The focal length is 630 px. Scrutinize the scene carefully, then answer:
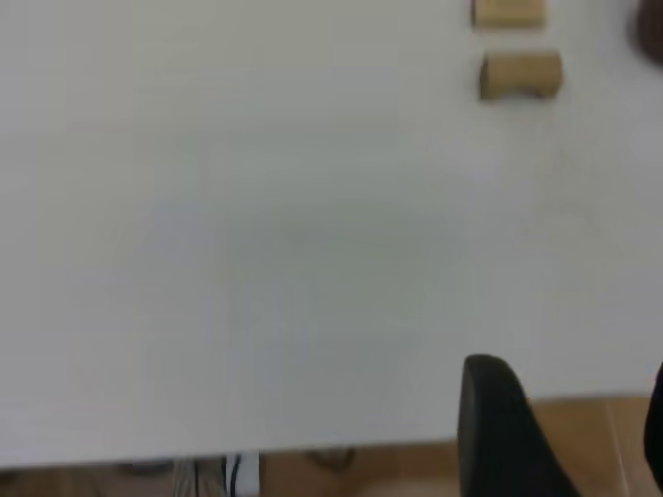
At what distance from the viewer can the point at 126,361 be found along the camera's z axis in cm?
48.5

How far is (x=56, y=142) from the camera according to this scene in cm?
56.3

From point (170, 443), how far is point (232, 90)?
1.018 feet

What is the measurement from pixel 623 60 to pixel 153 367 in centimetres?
48.4

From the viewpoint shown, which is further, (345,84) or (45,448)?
(345,84)

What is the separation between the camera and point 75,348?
0.49 meters

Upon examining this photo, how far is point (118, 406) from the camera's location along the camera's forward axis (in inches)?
18.59

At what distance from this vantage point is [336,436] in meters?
0.46

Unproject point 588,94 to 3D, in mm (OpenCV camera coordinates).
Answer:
(221, -143, 565)

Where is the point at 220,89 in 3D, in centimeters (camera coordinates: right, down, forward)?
(-10.8, -15.2, 57.9)

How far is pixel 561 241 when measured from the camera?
512 millimetres

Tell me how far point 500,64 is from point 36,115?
41.2 cm

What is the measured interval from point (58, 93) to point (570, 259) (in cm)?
46.9

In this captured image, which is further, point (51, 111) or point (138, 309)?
point (51, 111)

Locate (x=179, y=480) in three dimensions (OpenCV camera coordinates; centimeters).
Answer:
(-35.5, 50.5, 143.2)

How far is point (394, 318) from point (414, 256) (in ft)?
0.18

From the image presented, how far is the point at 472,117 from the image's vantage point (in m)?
0.56

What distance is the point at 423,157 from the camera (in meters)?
0.55

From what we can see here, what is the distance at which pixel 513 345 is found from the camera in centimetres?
48.1
